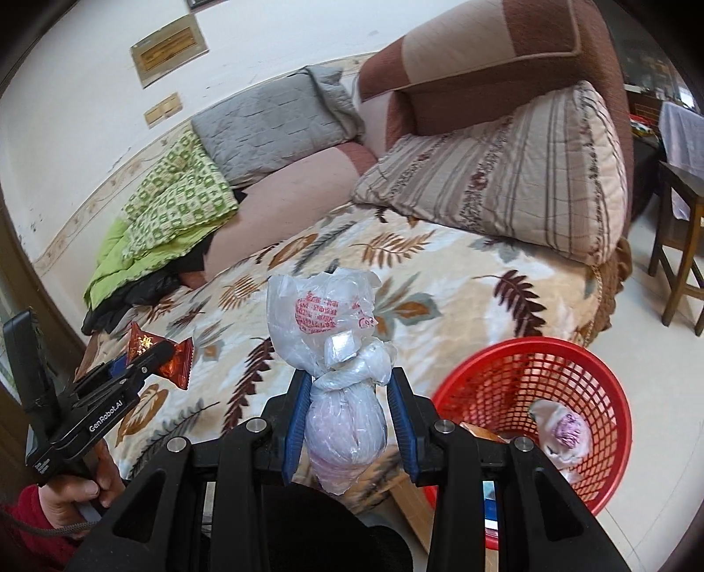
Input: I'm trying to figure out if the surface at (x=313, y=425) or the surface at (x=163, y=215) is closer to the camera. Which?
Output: the surface at (x=313, y=425)
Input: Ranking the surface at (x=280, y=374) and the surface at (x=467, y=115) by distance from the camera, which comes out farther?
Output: the surface at (x=467, y=115)
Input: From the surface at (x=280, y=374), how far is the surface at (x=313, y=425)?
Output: 26.6 cm
